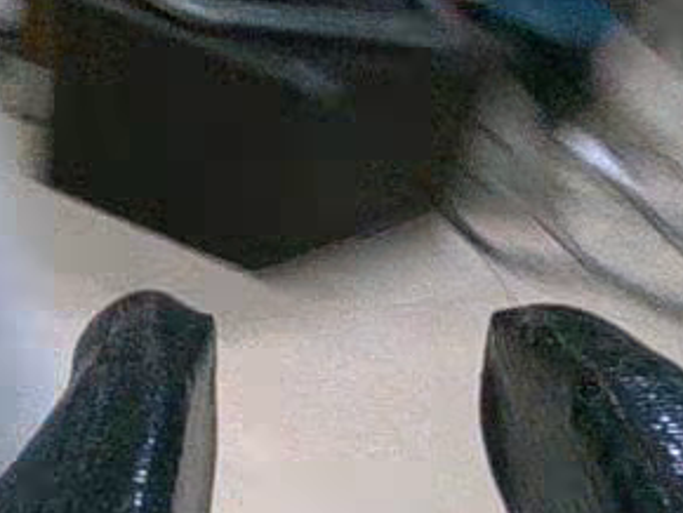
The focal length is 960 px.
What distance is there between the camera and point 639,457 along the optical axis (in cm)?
6.9

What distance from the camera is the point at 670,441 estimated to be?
0.227 ft

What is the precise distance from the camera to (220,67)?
40.51 inches

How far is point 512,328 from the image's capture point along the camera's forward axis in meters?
0.103
